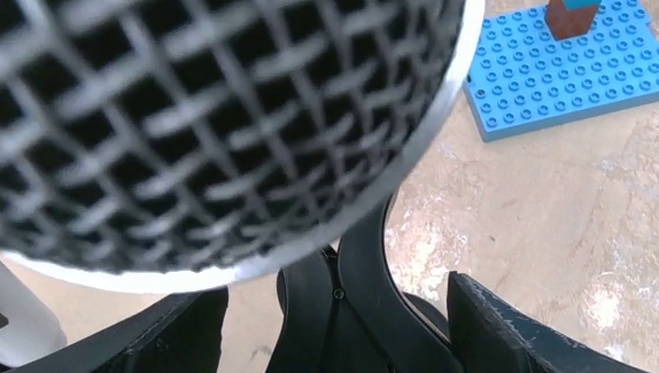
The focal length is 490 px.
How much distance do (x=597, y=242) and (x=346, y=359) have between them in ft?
1.16

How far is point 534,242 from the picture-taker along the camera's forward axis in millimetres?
402

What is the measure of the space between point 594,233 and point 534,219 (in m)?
0.05

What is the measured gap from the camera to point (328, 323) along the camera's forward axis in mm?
116

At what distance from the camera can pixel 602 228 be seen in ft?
1.31

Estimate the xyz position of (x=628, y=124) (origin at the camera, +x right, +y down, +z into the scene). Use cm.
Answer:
(27.6, -5.7, 43.6)

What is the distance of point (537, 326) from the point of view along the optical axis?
3.78 inches

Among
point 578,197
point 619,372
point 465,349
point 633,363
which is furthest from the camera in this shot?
point 578,197

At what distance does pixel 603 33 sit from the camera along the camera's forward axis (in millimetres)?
459

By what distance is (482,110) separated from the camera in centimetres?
44.5

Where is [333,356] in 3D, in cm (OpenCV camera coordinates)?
(0.1, 4.1, 11.7)

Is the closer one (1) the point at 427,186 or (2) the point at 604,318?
(2) the point at 604,318

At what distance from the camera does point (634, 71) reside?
43.5 centimetres

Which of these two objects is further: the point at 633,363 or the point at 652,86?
the point at 652,86

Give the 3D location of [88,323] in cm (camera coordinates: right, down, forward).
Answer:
(-20.8, 11.9, 43.5)

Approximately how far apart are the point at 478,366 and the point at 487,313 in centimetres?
1.4

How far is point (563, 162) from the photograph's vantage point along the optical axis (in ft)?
1.41

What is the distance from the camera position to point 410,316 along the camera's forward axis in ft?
0.38

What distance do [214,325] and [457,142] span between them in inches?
14.28

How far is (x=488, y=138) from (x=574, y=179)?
0.08 meters

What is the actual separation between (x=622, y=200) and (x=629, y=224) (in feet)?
0.07

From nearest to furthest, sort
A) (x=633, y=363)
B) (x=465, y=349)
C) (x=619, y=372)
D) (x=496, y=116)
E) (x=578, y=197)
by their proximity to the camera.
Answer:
(x=619, y=372) < (x=465, y=349) < (x=633, y=363) < (x=578, y=197) < (x=496, y=116)
